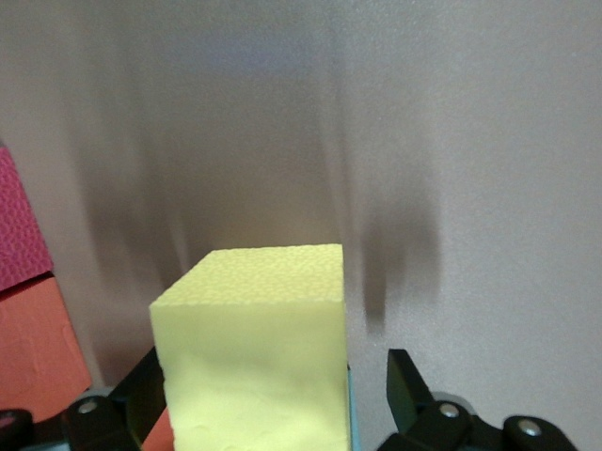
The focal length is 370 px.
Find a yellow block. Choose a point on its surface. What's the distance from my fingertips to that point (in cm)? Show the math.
Where the fingertips would meet: at (281, 367), depth: about 16.4 cm
Yellow block: at (254, 357), depth: about 11.1 cm
Ahead = object depth - fingertip depth = 11.1 - 16.4 = -5.3 cm
Right of the fingertips: about -0.5 cm
Down from the fingertips: about -2.3 cm
Total distance = sqrt(ahead^2 + right^2 + down^2) = sqrt((-5.3)^2 + (-0.5)^2 + (-2.3)^2) = 5.8 cm
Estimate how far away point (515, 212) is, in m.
0.15
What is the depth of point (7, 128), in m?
0.16
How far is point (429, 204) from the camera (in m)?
0.15
